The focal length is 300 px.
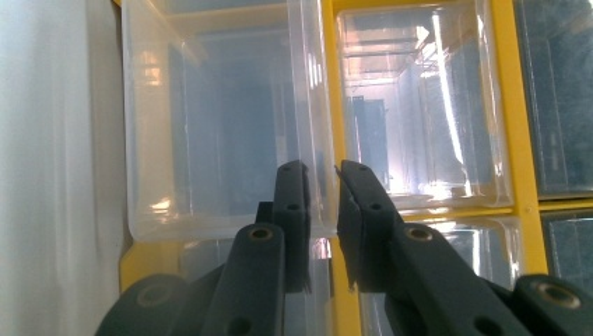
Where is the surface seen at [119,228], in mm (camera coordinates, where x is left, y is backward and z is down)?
(90, -155, 31)

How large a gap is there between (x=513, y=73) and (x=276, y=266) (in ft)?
0.54

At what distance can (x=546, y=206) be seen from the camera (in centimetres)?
15.6

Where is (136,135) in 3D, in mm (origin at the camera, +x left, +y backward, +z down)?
(59, -112, -12)

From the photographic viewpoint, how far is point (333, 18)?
6.56 inches

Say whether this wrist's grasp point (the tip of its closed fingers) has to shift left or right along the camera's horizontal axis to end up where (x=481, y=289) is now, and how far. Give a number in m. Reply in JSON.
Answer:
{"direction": "right", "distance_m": 0.024}

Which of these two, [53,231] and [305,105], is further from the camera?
[53,231]

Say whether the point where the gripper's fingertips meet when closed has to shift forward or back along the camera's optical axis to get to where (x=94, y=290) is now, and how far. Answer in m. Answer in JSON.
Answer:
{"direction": "forward", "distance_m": 0.022}

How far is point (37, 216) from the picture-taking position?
109mm

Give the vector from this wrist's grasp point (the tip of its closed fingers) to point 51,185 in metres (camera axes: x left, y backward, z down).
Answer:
(0.104, -0.004, -0.002)

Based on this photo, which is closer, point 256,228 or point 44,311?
point 256,228

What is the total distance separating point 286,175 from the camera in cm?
9.3

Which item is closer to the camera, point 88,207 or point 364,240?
point 364,240

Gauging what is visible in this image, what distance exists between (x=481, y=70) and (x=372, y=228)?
0.457 feet

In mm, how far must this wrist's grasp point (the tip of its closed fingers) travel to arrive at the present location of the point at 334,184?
20

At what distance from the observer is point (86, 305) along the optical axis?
0.13m

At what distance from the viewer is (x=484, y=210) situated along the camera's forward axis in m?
0.16

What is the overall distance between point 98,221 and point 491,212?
19.4 cm

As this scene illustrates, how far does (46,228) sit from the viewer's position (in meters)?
0.11

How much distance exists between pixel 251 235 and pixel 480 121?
0.15 metres

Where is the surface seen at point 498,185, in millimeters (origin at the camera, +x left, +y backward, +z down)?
(-105, -156, 9)

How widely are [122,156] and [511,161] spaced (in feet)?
0.67

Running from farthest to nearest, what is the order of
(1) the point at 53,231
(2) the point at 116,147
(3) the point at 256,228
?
(2) the point at 116,147
(1) the point at 53,231
(3) the point at 256,228

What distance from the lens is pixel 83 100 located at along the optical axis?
0.14 meters

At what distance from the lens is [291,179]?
0.297 feet

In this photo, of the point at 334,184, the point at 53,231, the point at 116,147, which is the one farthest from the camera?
the point at 116,147

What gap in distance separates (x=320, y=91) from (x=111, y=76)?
125 millimetres
